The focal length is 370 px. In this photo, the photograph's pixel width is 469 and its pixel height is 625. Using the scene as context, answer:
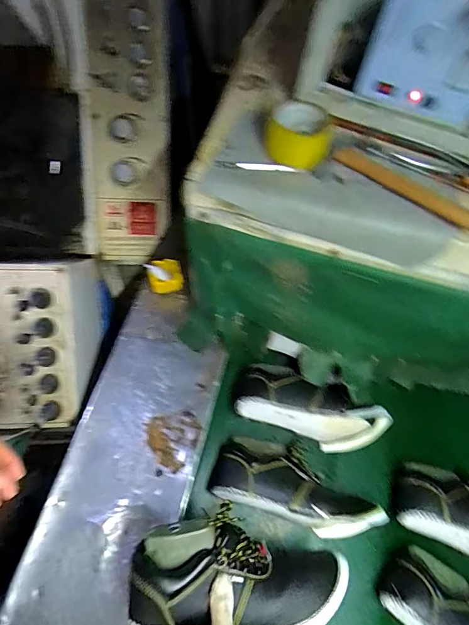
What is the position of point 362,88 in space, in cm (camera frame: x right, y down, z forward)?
(19.5, -34.1, 55.8)

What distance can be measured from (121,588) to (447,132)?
87.0 centimetres

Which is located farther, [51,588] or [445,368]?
[445,368]

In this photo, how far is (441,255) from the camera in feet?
1.684

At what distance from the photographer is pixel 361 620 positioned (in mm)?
607

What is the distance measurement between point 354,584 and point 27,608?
0.525 m

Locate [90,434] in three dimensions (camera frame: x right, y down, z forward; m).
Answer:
(-0.268, 0.227, 0.678)

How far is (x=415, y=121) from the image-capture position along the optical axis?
57.5 cm

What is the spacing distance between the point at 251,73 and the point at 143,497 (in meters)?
0.750

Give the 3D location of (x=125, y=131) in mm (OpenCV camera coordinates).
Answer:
(-256, -426, 859)

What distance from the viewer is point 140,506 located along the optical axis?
0.620m

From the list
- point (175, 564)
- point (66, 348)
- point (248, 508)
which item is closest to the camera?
point (175, 564)

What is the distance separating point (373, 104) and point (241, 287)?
14.07 inches

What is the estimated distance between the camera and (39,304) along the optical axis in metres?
0.718

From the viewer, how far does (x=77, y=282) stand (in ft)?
2.409

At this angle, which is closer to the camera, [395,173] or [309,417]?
[395,173]

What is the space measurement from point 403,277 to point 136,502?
0.573 metres

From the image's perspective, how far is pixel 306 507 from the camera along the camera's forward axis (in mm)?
602

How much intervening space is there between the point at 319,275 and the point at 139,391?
410mm

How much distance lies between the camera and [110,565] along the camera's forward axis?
58.1 cm

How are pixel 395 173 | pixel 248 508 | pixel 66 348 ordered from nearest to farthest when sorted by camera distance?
pixel 395 173, pixel 248 508, pixel 66 348

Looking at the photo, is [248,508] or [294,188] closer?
[294,188]

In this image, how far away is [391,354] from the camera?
70.8 cm
